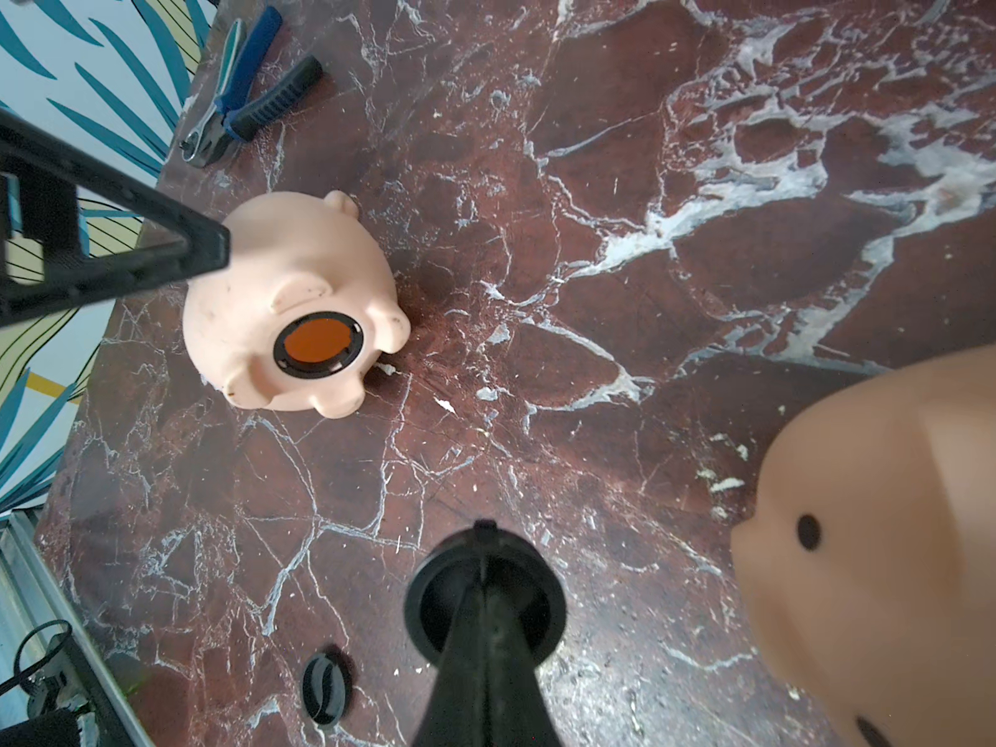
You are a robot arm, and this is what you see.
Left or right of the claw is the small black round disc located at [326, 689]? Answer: Left
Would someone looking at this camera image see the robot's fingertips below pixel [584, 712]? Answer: No
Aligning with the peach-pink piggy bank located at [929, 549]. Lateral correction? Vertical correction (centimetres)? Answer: Right 7.7 centimetres; up 2.9 centimetres
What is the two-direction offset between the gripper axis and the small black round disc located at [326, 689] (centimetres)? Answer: Left 9.1 centimetres; down 17.6 centimetres
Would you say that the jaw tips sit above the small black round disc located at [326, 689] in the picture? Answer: Yes
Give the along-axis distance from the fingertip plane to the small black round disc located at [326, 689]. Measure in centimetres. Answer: 7.7 centimetres
